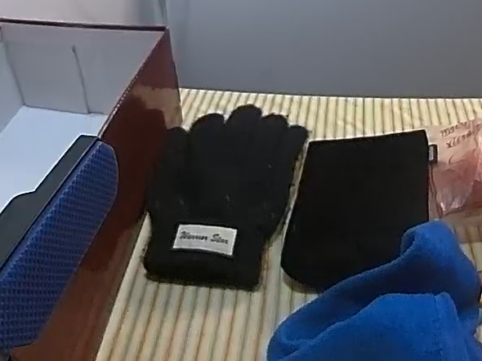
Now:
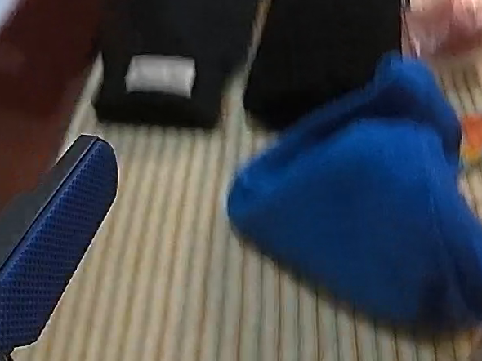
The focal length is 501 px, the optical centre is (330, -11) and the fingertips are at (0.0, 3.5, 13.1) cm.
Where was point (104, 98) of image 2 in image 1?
[152, 255]
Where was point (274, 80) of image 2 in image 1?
[310, 242]
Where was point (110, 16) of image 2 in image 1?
[157, 180]
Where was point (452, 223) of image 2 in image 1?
out of view
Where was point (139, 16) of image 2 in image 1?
[183, 182]
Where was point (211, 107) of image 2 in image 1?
[253, 269]
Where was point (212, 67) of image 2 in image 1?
[253, 231]
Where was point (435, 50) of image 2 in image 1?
[459, 206]
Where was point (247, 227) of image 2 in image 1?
out of view
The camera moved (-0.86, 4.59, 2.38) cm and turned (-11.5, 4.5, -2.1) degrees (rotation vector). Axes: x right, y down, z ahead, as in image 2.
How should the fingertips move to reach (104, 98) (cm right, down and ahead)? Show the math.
In image 1: (152, 255)
Lens distortion: too large to triangulate
Estimated depth ≈ 26.1 cm
Right of the camera ≈ -12.9 cm
Down from the camera ≈ 6.2 cm
From the fingertips = (right, down, depth) - fingertips = (-12.9, 6.2, 26.1) - (0.0, 3.5, 13.1) = (-12.9, 2.7, 13.0) cm
Between the fingers? no
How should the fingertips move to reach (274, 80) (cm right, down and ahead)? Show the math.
In image 1: (310, 242)
Lens distortion: too large to triangulate
Estimated depth ≈ 27.6 cm
Right of the camera = (x - centre x) × depth / focal length = (274 - 330) × 27.6 / 501 = -3.1 cm
Down from the camera = (y - centre y) × depth / focal length = (80 - (-11)) × 27.6 / 501 = 5.0 cm
From the fingertips = (right, down, depth) - fingertips = (-3.1, 5.0, 27.6) - (0.0, 3.5, 13.1) = (-3.1, 1.5, 14.5) cm
Between the fingers? no
